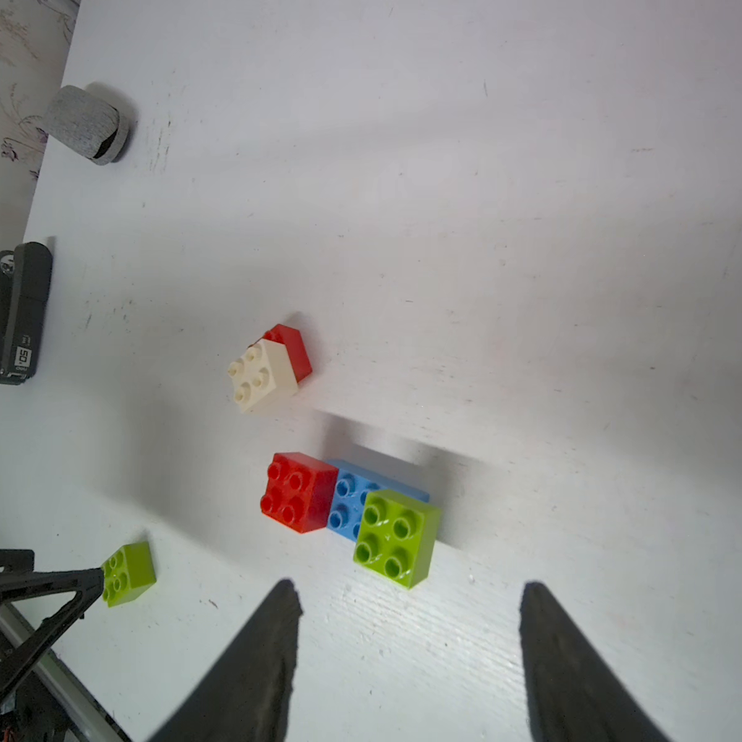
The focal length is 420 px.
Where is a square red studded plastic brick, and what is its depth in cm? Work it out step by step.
Pixel: (301, 480)
Edges: (267, 485), (331, 500)
Size in pixels = sqrt((331 - 267)^2 + (500 - 485)^2) = 66 px
Physical size ≈ 3.6 cm
Distance = focal length * physical size / size in pixels = 420 * 3.6 / 66 = 22.9 cm
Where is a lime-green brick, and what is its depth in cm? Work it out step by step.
Pixel: (400, 521)
Edges: (359, 530), (432, 546)
Size in pixels = sqrt((432 - 359)^2 + (546 - 530)^2) = 75 px
Physical size ≈ 3.5 cm
Distance = focal length * physical size / size in pixels = 420 * 3.5 / 75 = 19.6 cm
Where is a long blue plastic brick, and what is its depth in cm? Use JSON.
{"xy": [358, 480], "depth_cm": 21.8}
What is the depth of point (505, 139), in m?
0.231
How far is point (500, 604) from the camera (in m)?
0.198
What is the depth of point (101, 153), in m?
0.420
